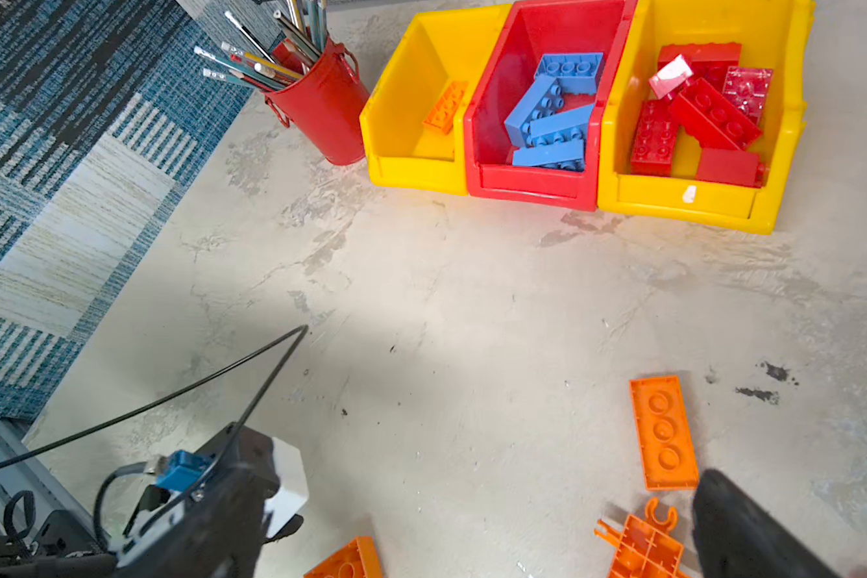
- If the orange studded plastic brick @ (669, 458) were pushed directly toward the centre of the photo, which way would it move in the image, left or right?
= left
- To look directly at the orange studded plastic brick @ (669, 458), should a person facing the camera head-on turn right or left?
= left
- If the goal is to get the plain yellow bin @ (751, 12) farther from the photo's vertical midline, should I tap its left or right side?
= left
